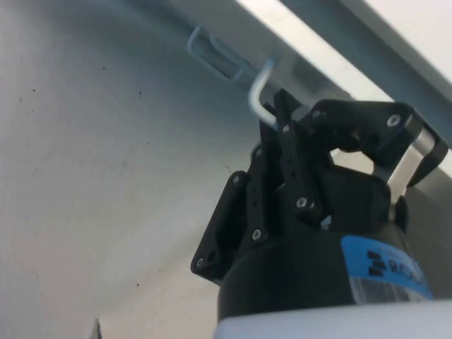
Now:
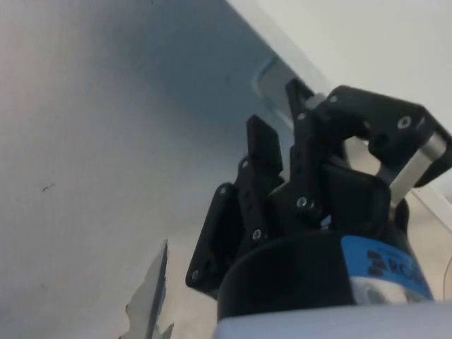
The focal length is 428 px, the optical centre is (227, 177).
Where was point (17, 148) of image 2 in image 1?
out of view
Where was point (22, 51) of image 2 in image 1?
out of view
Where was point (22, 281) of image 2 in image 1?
out of view
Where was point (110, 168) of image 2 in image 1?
[26, 268]
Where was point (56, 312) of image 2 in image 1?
out of view
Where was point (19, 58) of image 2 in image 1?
out of view
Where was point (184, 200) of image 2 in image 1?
[107, 280]
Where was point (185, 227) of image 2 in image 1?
[113, 304]
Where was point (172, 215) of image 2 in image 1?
[98, 295]
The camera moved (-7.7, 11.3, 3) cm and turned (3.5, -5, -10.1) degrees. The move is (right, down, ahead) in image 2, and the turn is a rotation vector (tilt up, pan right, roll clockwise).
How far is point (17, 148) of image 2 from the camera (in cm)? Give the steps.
Same point in image 1: out of view, so can't triangulate
Depth by eye ≈ 48.6 cm
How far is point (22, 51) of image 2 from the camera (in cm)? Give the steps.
Same point in image 1: out of view, so can't triangulate
Depth by eye ≈ 46.2 cm
